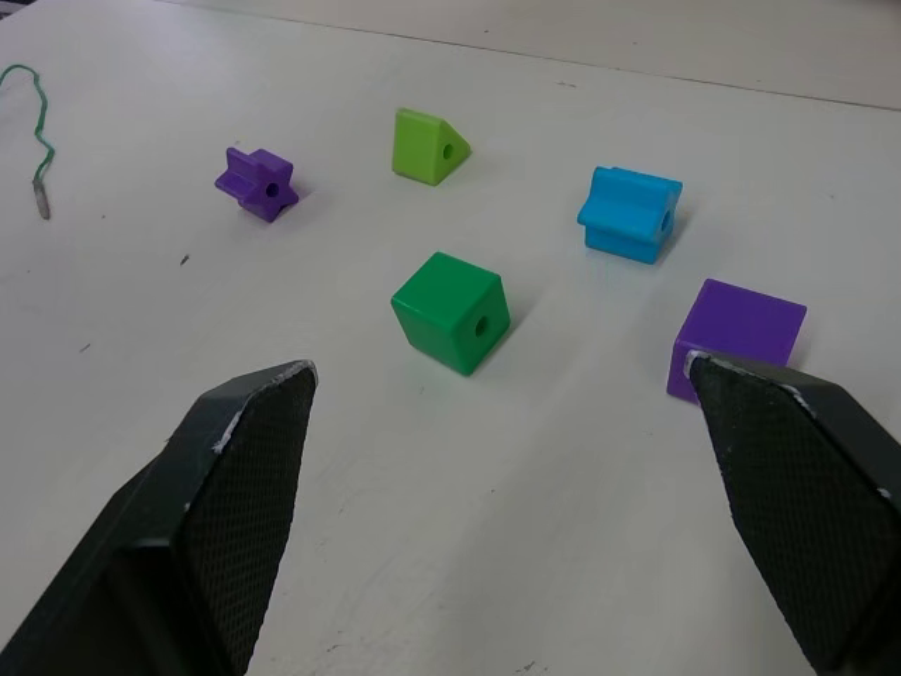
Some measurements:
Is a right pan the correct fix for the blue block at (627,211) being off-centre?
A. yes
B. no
A
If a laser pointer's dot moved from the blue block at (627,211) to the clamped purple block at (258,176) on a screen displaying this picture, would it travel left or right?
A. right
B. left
B
